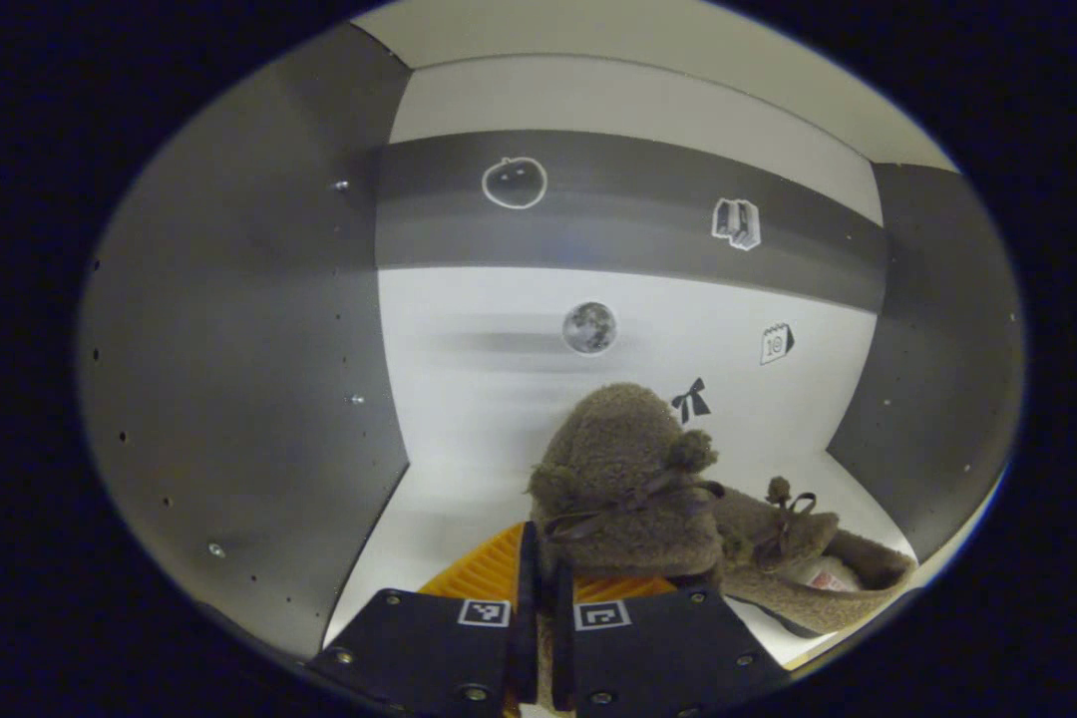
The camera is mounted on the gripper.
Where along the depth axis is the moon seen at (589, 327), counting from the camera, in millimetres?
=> 229mm or so.
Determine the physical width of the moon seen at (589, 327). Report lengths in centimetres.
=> About 4cm across.
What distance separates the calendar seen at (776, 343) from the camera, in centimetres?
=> Somewhere near 23cm.
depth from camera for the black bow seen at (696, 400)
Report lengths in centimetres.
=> Approximately 25cm.
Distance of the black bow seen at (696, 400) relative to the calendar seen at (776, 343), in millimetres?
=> Approximately 96mm.
